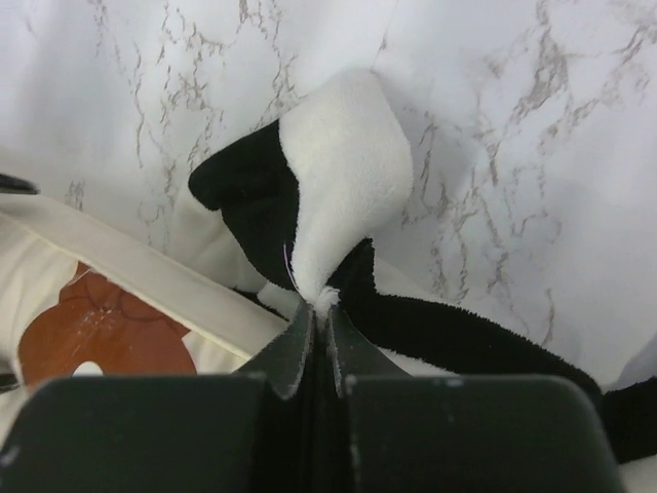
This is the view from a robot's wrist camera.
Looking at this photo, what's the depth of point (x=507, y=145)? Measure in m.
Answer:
0.171 m
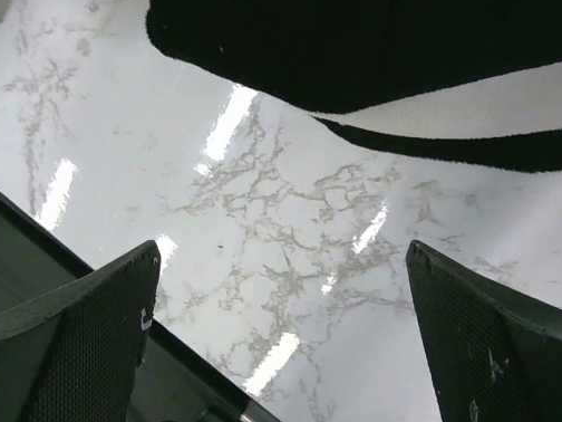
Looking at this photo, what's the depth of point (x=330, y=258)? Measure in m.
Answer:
0.311 m
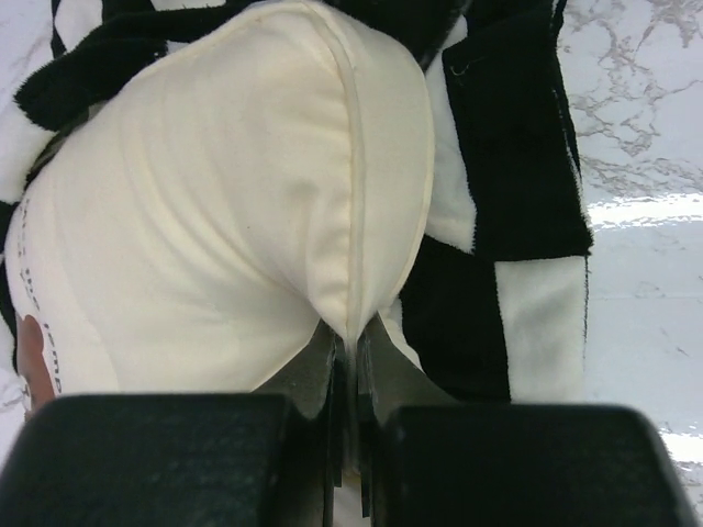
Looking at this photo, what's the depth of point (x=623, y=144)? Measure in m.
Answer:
0.225 m
